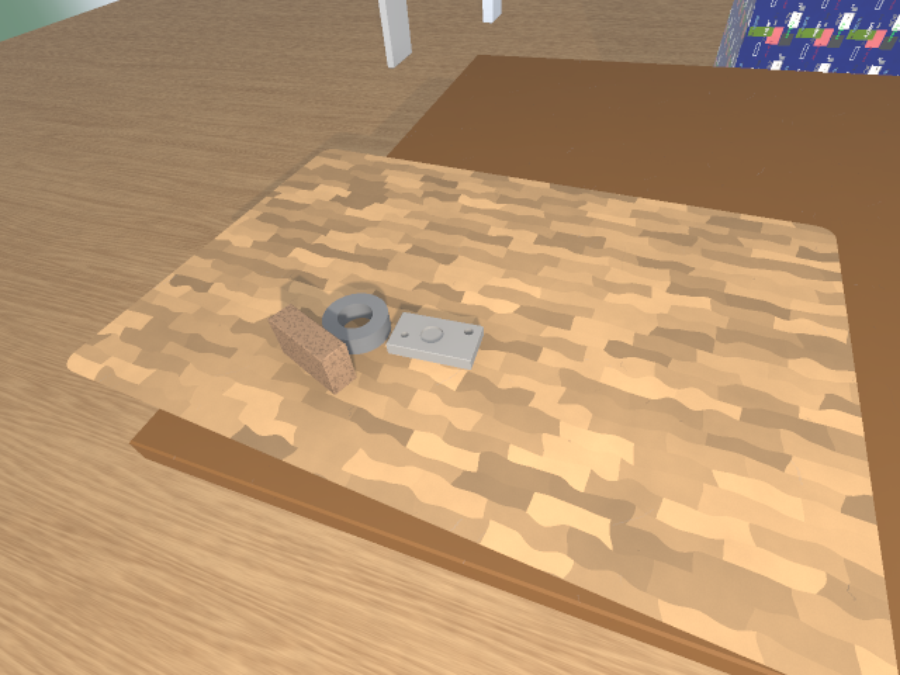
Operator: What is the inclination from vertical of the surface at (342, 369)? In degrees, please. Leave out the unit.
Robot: 0
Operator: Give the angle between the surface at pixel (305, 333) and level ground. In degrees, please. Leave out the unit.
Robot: 0
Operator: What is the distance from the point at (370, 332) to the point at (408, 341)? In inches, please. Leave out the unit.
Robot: 1.3
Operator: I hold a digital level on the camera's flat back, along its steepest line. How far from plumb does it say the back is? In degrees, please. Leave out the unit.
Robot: 47
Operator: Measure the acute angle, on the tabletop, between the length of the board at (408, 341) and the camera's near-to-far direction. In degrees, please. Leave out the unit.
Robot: 69
